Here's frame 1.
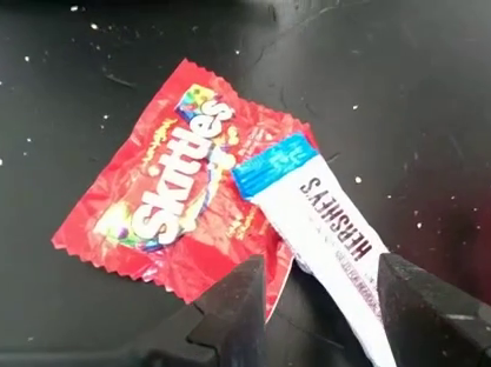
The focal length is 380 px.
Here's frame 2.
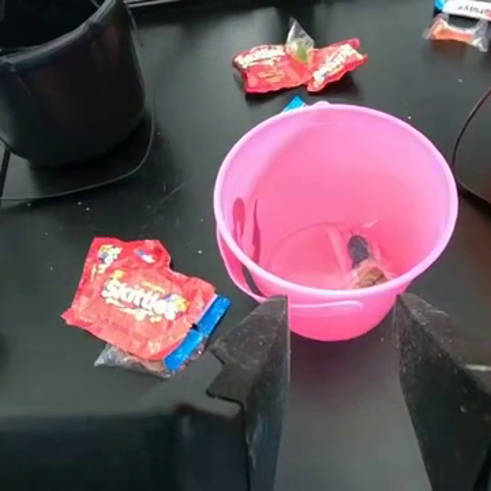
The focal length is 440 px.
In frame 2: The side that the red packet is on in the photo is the right.
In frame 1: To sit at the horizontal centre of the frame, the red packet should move right.
